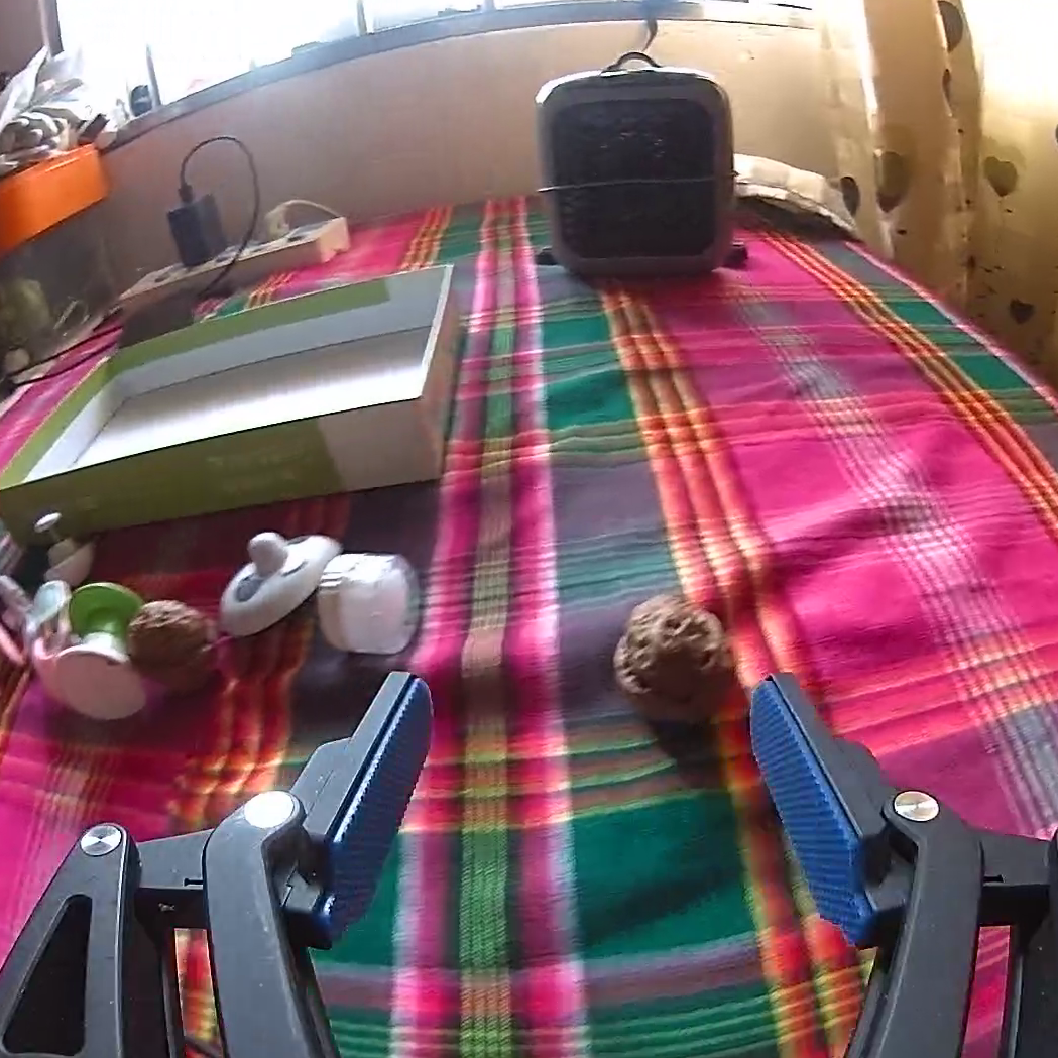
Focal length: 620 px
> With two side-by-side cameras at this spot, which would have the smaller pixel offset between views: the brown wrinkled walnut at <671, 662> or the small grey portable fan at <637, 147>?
The small grey portable fan.
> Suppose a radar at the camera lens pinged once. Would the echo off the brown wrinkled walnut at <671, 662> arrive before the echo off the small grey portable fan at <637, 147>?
Yes.
